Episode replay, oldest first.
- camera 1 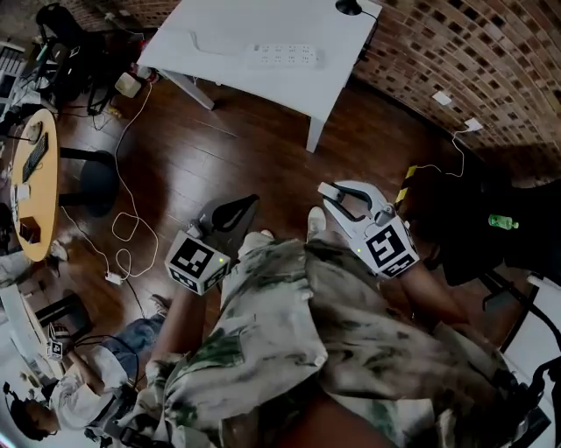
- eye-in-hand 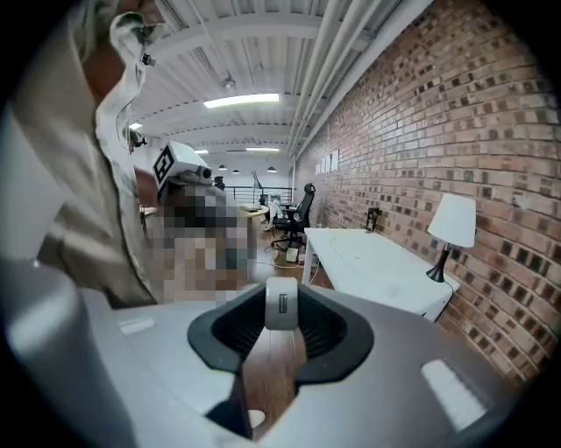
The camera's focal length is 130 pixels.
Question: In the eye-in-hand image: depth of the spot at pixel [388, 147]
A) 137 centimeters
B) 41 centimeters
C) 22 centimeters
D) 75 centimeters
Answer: D

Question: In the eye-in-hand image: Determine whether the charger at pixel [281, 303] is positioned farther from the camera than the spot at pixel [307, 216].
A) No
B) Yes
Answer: A

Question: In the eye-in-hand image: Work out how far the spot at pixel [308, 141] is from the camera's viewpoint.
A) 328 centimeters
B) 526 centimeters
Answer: A

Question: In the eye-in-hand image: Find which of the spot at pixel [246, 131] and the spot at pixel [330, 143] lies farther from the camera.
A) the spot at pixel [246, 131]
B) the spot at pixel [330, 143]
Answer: A

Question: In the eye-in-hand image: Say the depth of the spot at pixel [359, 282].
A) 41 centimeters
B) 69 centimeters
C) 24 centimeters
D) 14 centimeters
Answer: A

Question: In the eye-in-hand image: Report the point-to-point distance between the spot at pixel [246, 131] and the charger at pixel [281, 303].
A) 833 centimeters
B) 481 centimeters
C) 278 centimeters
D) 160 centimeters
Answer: B

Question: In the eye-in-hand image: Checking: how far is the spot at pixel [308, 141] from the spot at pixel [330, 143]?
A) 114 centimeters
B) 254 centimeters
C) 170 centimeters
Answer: C

